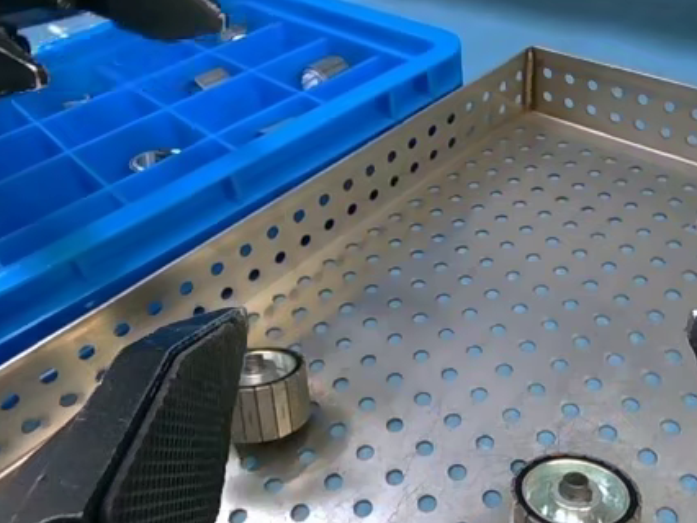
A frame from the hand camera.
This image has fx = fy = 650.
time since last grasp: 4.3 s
- the spot at pixel (593, 283) vs the blue tray at (323, 72), which is further away
Answer in JSON.
- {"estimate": "blue tray at (323, 72)"}
- Estimate the real-world distance between the spot at pixel (355, 285) and the blue tray at (323, 72). Report lengths in metres. Answer in JSON.
- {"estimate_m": 0.155}
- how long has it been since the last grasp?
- 4.3 s
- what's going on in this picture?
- black gripper fingers are over a perforated metal tray holding a couple of round metal parts, next to a blue divided bin with more small metal pieces in it.
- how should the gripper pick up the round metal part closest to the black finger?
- grip it gently by its sides
